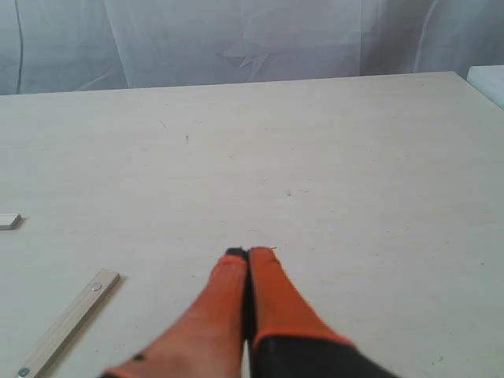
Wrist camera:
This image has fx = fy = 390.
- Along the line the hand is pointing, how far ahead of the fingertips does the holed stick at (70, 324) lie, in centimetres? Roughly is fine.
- 14 cm
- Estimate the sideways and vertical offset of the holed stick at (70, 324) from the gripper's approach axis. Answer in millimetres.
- left 137 mm, then down 144 mm
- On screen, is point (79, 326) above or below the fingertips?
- below
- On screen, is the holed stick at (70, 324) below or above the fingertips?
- below
